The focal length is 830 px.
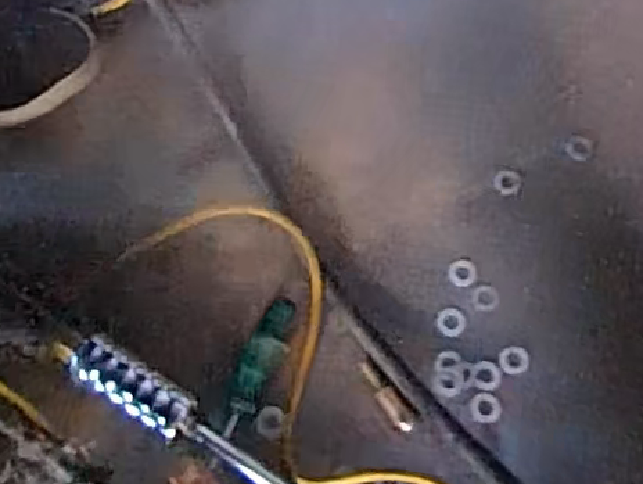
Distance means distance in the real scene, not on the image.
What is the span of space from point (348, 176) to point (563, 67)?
0.229 m

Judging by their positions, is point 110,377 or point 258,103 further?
point 258,103

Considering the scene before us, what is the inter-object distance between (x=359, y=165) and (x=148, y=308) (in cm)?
22.5

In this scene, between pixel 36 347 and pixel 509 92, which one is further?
pixel 509 92

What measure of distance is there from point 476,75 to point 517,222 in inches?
6.08

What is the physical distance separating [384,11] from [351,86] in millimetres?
89

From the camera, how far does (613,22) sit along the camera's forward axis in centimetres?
78.5

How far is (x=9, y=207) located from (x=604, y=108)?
540 millimetres

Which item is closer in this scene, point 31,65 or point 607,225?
point 607,225

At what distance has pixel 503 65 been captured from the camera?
777mm

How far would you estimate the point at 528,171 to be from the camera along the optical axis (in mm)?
735

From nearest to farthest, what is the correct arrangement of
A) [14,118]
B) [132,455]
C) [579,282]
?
[132,455] < [579,282] < [14,118]

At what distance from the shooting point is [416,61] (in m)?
0.785

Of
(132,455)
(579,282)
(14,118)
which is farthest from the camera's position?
(14,118)

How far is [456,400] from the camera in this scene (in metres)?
0.654

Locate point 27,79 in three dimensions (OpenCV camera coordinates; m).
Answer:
(-0.279, -0.154, 0.788)

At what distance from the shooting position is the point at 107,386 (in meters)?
0.642

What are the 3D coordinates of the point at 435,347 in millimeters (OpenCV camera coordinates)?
(93, 86, 673)

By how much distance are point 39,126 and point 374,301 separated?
35.0 cm

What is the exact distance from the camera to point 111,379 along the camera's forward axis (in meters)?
0.643

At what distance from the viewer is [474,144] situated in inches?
29.57

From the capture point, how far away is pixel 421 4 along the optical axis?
80.7 cm

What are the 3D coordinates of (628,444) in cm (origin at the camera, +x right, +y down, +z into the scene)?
(23.7, 15.6, 63.7)
